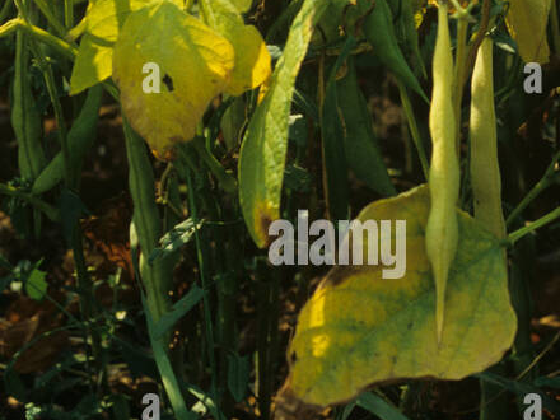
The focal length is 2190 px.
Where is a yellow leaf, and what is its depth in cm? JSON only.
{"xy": [399, 311], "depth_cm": 81.0}
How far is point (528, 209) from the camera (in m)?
1.024
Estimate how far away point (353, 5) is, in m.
0.867
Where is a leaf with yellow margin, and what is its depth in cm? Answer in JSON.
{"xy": [167, 73], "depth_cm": 80.4}
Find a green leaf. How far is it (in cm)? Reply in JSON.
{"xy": [275, 126], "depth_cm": 79.1}
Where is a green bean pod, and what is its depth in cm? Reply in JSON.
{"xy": [442, 166], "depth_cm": 78.5}
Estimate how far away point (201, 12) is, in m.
0.826
